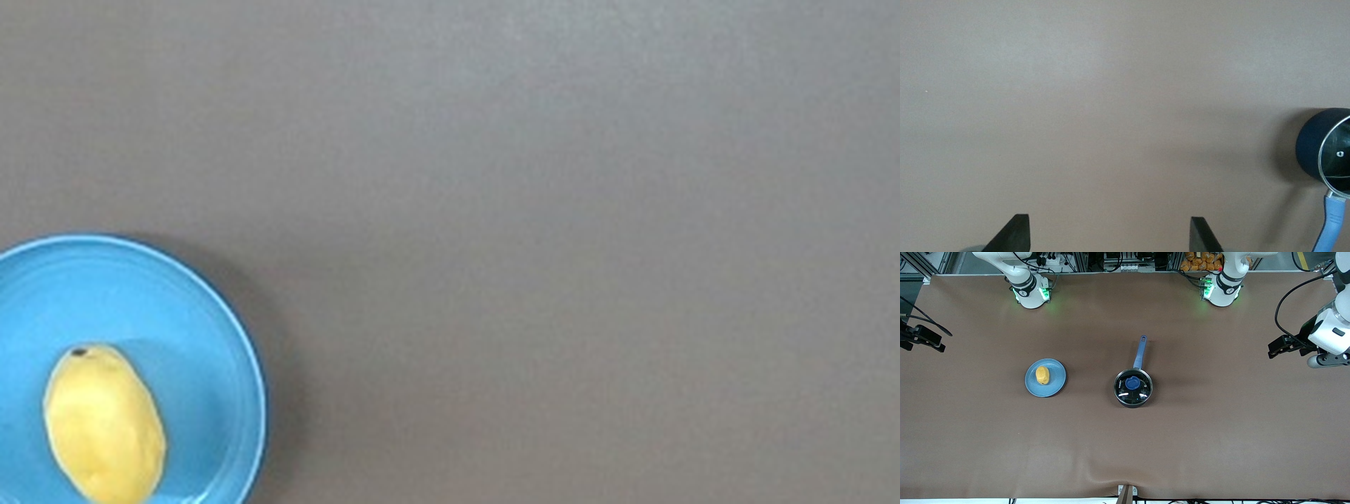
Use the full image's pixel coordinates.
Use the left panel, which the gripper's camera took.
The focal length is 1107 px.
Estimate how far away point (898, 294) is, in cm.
62.0
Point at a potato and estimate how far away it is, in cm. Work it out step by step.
Position in the image: (109, 428)
Opposite edges: (51, 450), (154, 409)
Span in pixels = sqrt((154 - 51)^2 + (450 - 409)^2) = 111 px
Physical span: about 5.7 cm
Distance = focal length * physical span / span in pixels = 1107 * 5.7 / 111 = 56.8 cm
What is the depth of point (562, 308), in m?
0.621
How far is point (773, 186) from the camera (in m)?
0.613
